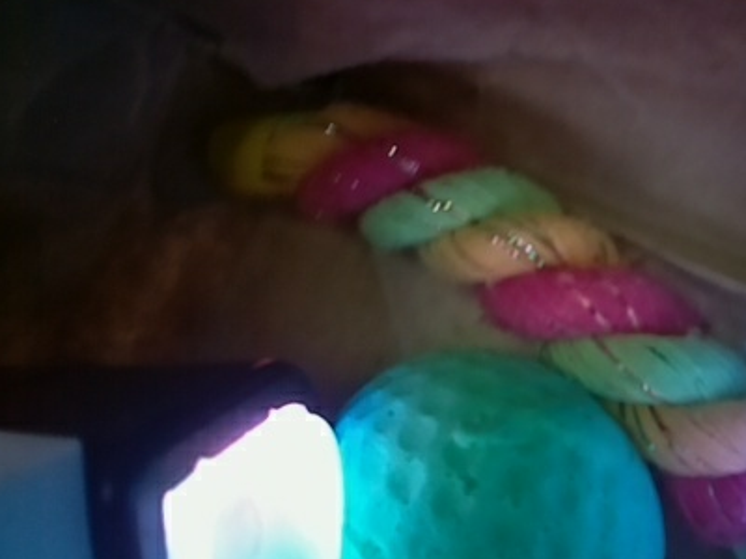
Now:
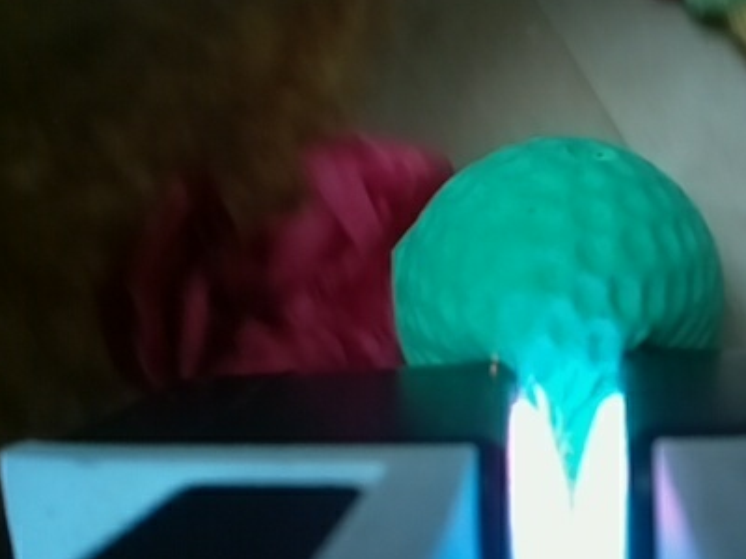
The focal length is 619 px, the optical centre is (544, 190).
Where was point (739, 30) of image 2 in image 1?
moved
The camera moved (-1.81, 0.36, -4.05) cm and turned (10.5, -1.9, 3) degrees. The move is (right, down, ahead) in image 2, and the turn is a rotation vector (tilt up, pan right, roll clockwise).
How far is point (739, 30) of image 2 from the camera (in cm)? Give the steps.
Same point in image 1: it moved, so can't triangulate
Estimated depth ≈ 8.7 cm
